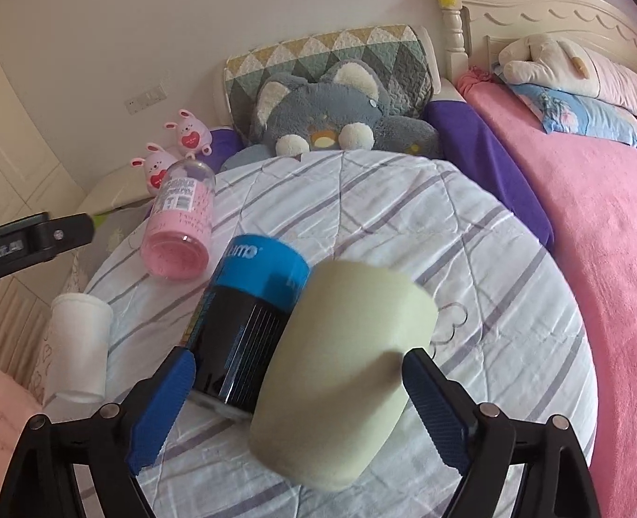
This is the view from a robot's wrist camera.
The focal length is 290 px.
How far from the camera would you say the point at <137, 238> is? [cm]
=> 34.1 centimeters.
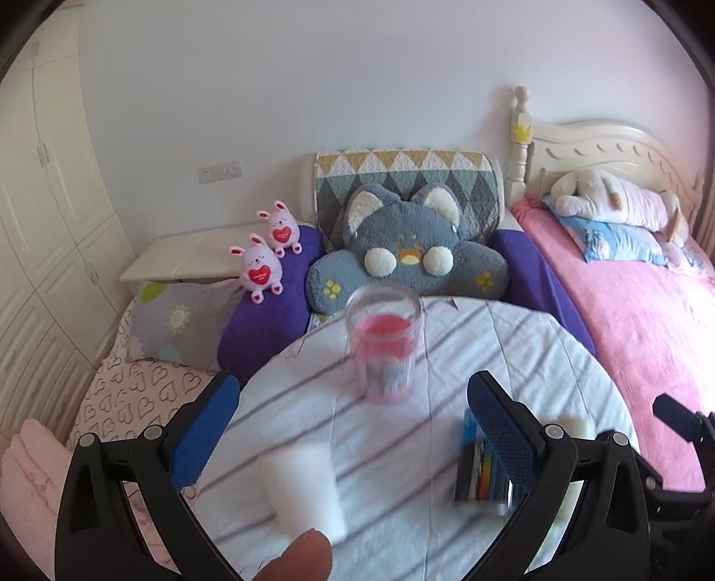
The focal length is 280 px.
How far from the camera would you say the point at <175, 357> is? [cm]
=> 87.7 centimeters.
